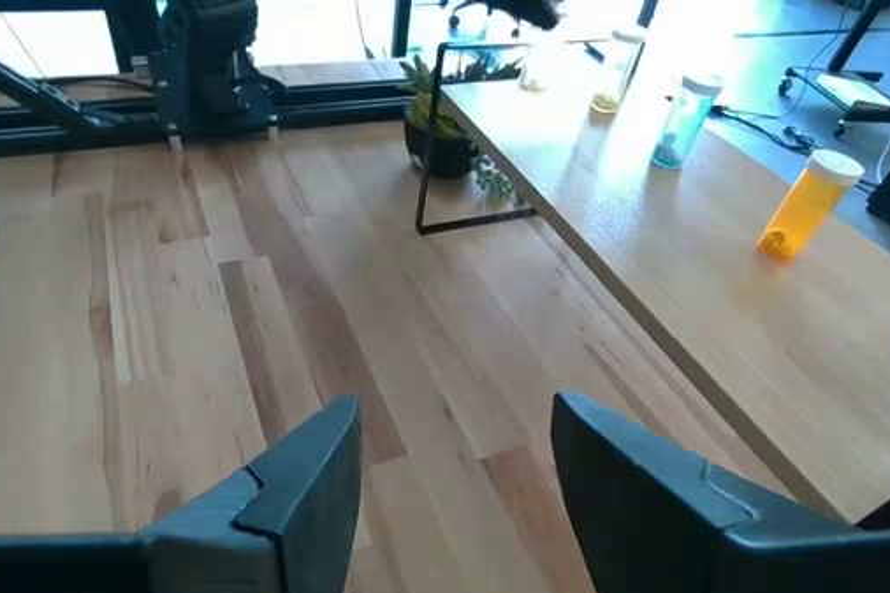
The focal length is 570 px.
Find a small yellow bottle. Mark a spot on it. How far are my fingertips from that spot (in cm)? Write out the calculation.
Where the fingertips would meet: pixel (468, 414), depth ~ 10.9 cm
Small yellow bottle: pixel (832, 169), depth ~ 29.8 cm
Ahead = object depth - fingertip depth = 29.8 - 10.9 = 18.9 cm
Right of the fingertips ~ 21.0 cm
Down from the fingertips ~ -9.6 cm
Straight-line distance = sqrt(ahead**2 + right**2 + down**2) = sqrt(18.9**2 + 21.0**2 + (-9.6)**2) = 29.8 cm
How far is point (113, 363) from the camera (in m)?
0.412
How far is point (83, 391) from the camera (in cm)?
39.2
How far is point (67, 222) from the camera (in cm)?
51.5
